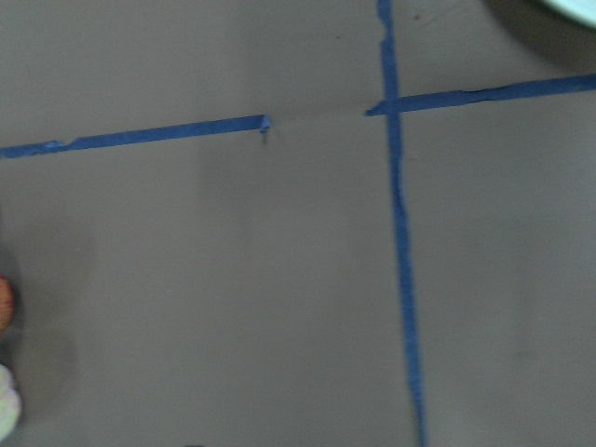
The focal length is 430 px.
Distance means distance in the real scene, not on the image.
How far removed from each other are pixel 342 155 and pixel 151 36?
175 mm

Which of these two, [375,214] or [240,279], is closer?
[375,214]

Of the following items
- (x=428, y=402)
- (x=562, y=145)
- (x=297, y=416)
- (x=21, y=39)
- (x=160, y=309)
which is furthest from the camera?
(x=21, y=39)

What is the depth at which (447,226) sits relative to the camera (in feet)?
0.917

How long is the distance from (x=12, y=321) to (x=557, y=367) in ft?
1.392

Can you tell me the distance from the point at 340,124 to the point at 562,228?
154 mm

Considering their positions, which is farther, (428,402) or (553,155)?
(428,402)

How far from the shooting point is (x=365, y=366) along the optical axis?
0.298 meters

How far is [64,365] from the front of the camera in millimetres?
361

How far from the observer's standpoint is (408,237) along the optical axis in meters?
0.286

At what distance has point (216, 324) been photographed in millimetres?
324

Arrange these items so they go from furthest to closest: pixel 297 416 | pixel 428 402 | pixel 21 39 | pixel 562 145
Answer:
pixel 21 39 → pixel 297 416 → pixel 428 402 → pixel 562 145

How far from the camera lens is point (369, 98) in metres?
0.288

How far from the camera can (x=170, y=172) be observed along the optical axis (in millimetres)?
329

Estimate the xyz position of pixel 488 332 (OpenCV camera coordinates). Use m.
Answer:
(0.122, 0.071, 0.277)

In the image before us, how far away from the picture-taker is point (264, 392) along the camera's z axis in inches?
12.47

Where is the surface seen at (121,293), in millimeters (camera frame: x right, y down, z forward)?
(-142, 57, 344)

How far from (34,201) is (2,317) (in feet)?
0.318

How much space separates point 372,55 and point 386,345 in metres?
0.196

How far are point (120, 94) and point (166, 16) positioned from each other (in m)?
0.069

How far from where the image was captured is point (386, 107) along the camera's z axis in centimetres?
28.6

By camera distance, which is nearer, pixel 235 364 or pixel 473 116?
pixel 473 116

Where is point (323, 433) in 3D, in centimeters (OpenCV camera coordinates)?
(1.7, 15.1, 30.7)
